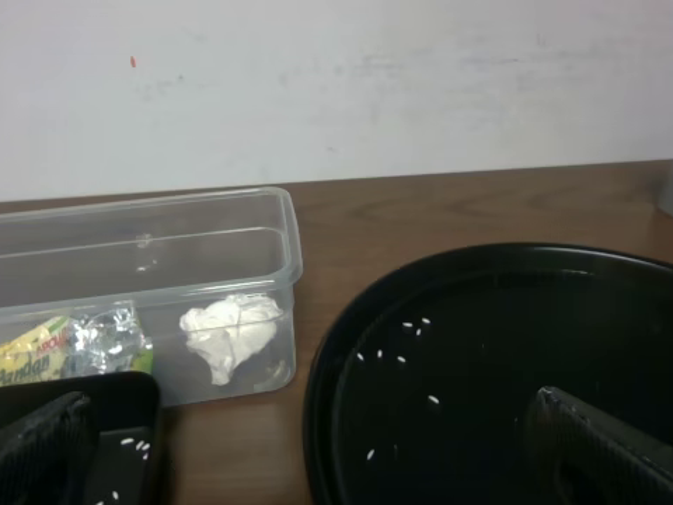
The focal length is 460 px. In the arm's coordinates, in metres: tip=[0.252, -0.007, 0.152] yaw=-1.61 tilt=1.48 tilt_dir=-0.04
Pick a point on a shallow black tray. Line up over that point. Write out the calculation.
Shallow black tray: pixel (607, 324)
Where the gripper would land: below the image
Error right in the image ~ 0.218 m
Error up in the image ~ 0.201 m
Image right, in the arm's axes = (cos(yaw), sin(yaw)) = (cos(-1.61), sin(-1.61)) = (-0.039, -0.999)
Image up, in the arm's axes = (-sin(yaw), cos(yaw)) = (0.999, -0.039)
Move = error right * image right + error up * image up = 0.218 * (-0.039, -0.999) + 0.201 * (0.999, -0.039) = (0.192, -0.226) m
Target = tip + move = (0.252, -0.007) + (0.192, -0.226) = (0.444, -0.233) m
Distance to move = sqrt(0.192**2 + (-0.226)**2) = 0.297 m
Lined up already (within 0.02 m)? 0.297 >= 0.02, so no
